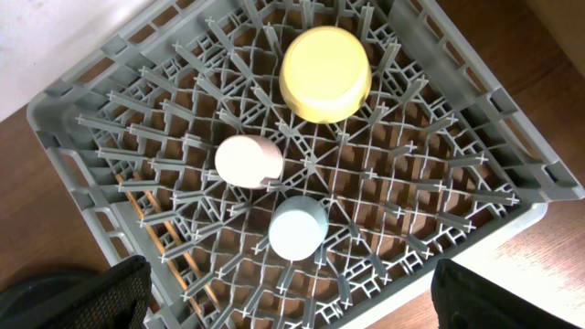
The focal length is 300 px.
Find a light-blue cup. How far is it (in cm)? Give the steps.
Pixel: (299, 224)
Opposite edges: (277, 207), (317, 247)
Span in the image = √((317 − 277)² + (247 − 207)²) = 57 px
True span ≈ 6.3 cm
Depth = focal length × true span ÷ span in the image = 300 × 6.3 ÷ 57 = 33.2 cm
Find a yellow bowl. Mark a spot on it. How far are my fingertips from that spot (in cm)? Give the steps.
Where the fingertips would meet: pixel (289, 272), depth ≈ 9.5 cm
Yellow bowl: pixel (325, 73), depth ≈ 34.5 cm
Ahead = object depth − fingertip depth = 34.5 − 9.5 = 25.0 cm
Right of the fingertips ≈ 4.2 cm
Down from the fingertips ≈ -13.9 cm
Straight-line distance = √(ahead² + right² + down²) = √(25.0² + 4.2² + (-13.9)²) = 28.9 cm
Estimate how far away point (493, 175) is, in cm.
39.9
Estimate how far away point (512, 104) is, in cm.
31.6
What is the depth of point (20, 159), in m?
0.502
